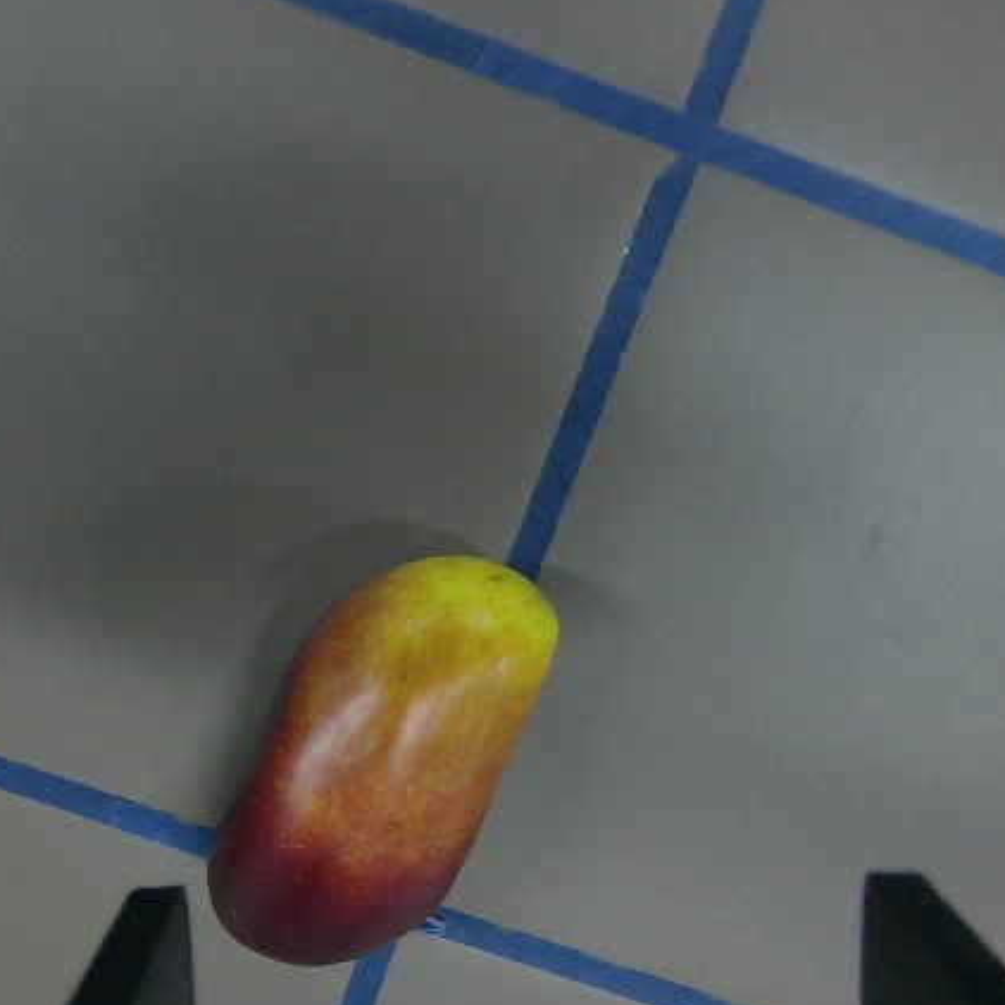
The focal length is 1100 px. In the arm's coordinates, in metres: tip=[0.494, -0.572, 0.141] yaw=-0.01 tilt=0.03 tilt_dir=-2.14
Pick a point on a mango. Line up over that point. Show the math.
Mango: at (413, 684)
Spot straight below the gripper: (493, 681)
Gap right in the picture ≈ -0.019 m
Gap up in the picture ≈ 0.000 m
Picture right, in the arm's axes = (cos(yaw), sin(yaw)) = (cos(-0.01), sin(-0.01)) = (1.000, -0.010)
Picture up, in the arm's axes = (-sin(yaw), cos(yaw)) = (0.010, 1.000)
Move = gap right · picture right + gap up · picture up = -0.019 · (1.000, -0.010) + 0.000 · (0.010, 1.000) = (-0.019, 0.000) m
Goal = tip + move = (0.494, -0.572) + (-0.019, 0.000) = (0.475, -0.572) m
Length of the move = √((-0.019)² + 0.000²) = 0.019 m
Lined up to begin with (within 0.02 m)? 0.019 < 0.02, so yes
